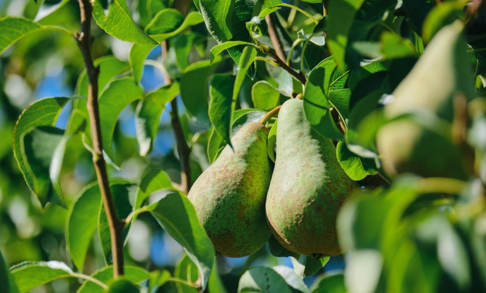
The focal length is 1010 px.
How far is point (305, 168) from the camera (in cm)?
65.9
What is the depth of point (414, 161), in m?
0.510
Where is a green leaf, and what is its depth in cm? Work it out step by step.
Pixel: (26, 154)
Endpoints: (37, 101), (43, 205)
Span in pixels = √((43 - 37)² + (205 - 101)²) = 104 px
Actual span ≈ 7.8 cm
Distance from the camera = focal length · actual span / span in pixels = 1010 · 7.8 / 104 = 75.8 cm
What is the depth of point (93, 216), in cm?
77.6
